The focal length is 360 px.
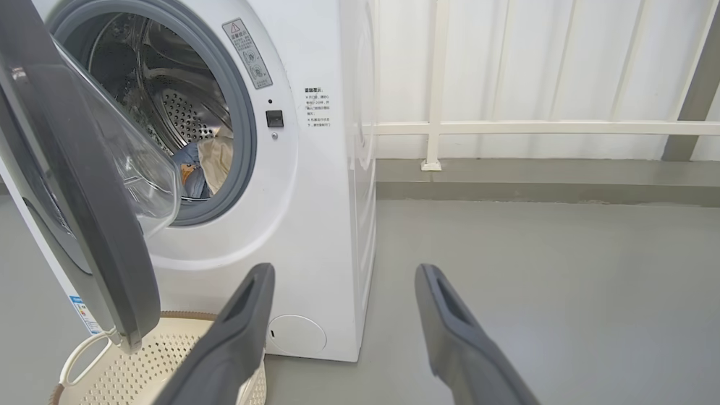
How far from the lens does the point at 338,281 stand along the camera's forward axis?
0.510m

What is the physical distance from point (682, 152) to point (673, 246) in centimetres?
34.7

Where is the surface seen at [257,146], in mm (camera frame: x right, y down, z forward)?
(-133, -73, 459)

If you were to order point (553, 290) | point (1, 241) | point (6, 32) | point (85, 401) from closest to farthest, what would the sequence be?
point (6, 32), point (85, 401), point (553, 290), point (1, 241)

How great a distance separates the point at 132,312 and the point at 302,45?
301 mm

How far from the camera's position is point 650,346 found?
2.039 feet

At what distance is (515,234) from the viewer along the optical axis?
3.124ft

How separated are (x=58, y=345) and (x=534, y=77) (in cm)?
130.5

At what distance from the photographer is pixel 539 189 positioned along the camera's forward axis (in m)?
1.052

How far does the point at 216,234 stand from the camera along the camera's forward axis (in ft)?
1.735

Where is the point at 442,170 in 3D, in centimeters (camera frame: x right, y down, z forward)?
(24.7, -9.7, 110.0)

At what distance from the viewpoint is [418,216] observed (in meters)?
1.024

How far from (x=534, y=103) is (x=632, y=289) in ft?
1.781

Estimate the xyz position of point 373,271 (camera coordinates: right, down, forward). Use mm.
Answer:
(32, 160, 828)

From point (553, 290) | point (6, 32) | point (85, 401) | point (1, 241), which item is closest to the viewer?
point (6, 32)

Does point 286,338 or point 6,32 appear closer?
point 6,32

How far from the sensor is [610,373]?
0.574 meters

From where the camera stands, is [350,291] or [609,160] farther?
[609,160]

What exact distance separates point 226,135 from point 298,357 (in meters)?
0.417

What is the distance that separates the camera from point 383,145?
1091 mm

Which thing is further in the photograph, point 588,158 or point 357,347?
point 588,158

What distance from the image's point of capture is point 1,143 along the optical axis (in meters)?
0.431

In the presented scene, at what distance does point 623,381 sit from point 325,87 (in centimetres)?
62.3
